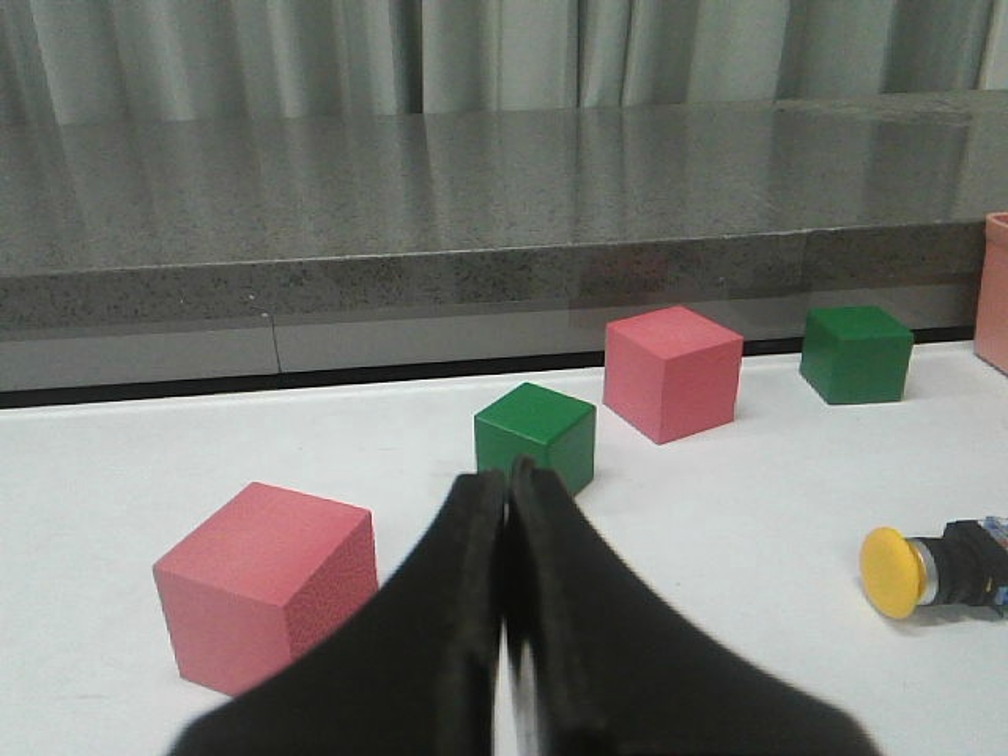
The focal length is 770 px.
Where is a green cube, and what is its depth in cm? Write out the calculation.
Position in the image: (533, 421)
Edges: (474, 419), (592, 447)
Span in the image = sqrt((592 - 474)^2 + (447 - 419)^2) = 121 px
Real span ≈ 6.5 cm
Depth = focal length * real span / span in the image = 770 * 6.5 / 121 = 41.4 cm
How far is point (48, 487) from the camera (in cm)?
44.0
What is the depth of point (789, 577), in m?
0.366
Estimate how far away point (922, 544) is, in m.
0.339
